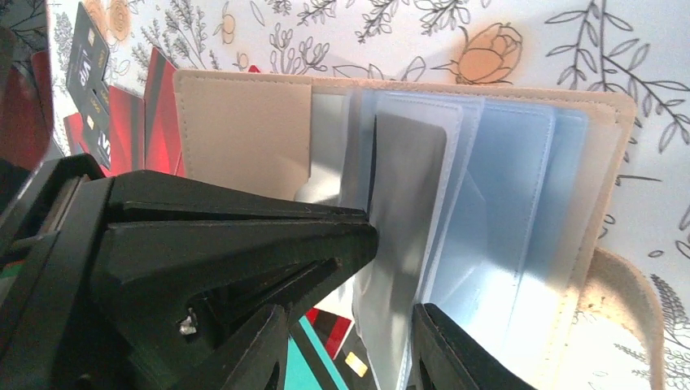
- Starting from the centre of the picture, which direction leads away from the red VIP card located at column 161, row 134, right or left?
- right
- Should a person facing the camera turn right to look at the black VIP card located at column 87, row 87?
- yes
